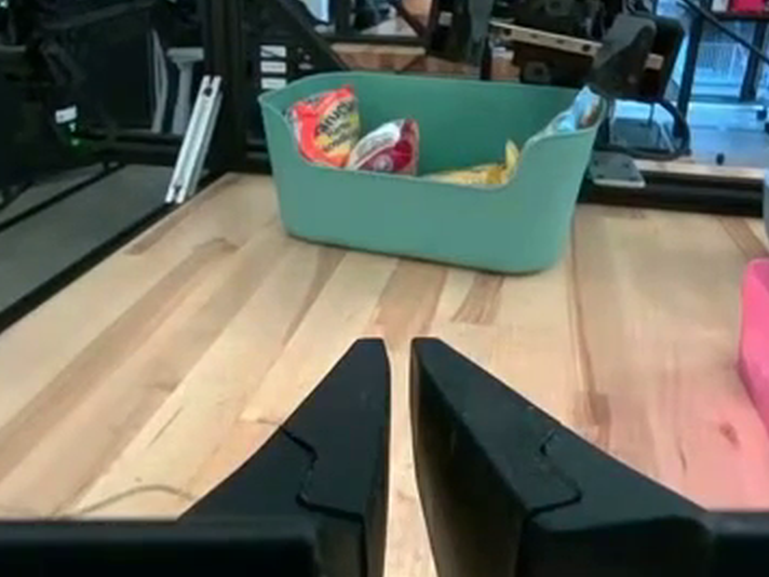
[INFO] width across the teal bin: 24.8 cm.
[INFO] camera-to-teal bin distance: 54.0 cm.
